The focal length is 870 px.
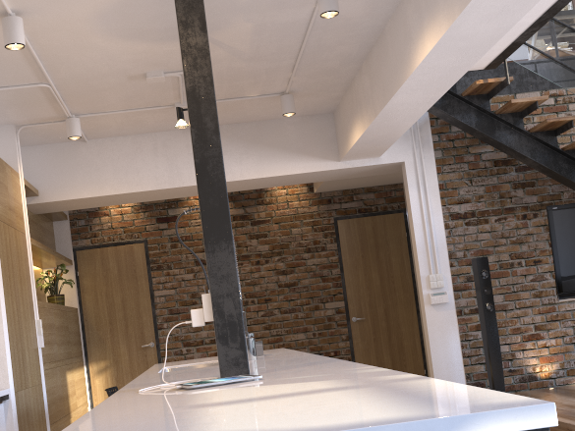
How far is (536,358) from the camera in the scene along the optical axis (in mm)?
7765

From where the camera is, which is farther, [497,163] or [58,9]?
[497,163]

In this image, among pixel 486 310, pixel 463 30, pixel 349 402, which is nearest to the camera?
pixel 349 402

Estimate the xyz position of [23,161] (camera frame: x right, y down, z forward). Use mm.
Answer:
(-2308, -471, 7560)

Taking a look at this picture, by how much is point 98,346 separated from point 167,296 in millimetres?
894

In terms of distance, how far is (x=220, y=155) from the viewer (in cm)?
301

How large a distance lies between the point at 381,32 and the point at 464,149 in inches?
95.6

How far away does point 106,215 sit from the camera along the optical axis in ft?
30.5

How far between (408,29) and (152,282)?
16.2 ft

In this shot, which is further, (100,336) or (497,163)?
(100,336)

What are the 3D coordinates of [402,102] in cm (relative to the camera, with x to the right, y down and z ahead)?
(76, -75, 590)

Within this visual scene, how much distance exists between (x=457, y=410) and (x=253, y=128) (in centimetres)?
659

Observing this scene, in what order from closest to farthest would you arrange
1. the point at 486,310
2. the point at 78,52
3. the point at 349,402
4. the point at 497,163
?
the point at 349,402 < the point at 78,52 < the point at 486,310 < the point at 497,163

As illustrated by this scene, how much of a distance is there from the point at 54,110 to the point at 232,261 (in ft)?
13.3

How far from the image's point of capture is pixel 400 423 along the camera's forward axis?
49.8 inches

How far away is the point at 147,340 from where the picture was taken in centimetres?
917

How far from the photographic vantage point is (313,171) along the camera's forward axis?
7799mm

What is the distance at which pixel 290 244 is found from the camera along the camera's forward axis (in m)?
9.46

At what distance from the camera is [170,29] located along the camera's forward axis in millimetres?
5208

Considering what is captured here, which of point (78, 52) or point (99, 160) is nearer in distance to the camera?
point (78, 52)

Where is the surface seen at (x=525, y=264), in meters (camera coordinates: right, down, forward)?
(2.12, 0.44, 7.87)

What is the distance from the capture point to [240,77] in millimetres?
6374

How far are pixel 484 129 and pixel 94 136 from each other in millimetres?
3333
